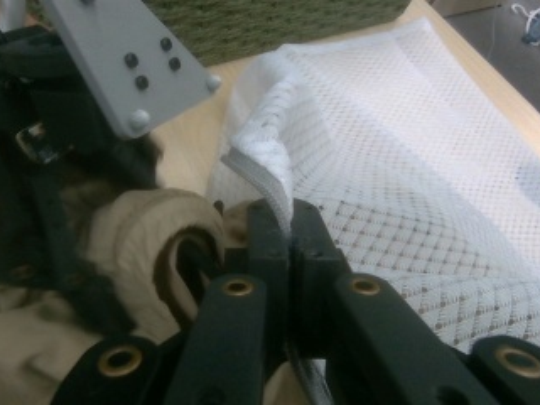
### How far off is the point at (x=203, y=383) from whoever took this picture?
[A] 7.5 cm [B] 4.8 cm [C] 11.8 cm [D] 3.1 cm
B

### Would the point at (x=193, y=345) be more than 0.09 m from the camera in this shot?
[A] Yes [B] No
B

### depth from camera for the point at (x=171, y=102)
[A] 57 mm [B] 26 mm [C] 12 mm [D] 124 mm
D

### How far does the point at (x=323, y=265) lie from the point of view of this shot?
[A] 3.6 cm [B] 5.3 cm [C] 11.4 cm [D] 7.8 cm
D

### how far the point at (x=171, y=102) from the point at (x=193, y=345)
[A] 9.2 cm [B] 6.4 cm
A

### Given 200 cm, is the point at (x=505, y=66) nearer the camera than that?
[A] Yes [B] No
A

